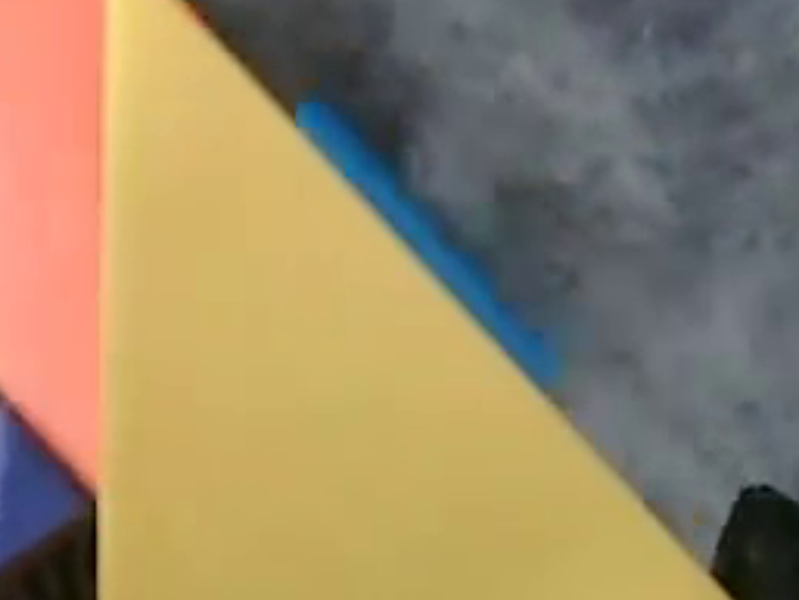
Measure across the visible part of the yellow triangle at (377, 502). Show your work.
Physical size ≈ 4.0 cm
Endpoints: (104, 502), (635, 502)
Size in the image = 635 - 104 = 531 px
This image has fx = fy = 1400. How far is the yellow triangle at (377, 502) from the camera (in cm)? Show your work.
Depth = focal length × physical size / size in the image = 1400 × 4.0 / 531 = 10.5 cm
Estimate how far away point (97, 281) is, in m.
0.125
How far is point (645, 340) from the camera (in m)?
0.137
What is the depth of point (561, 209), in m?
0.131
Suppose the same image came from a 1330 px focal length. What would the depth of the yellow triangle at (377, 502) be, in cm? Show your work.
Depth = focal length × physical size / size in the image = 1330 × 4.0 / 531 = 10.0 cm
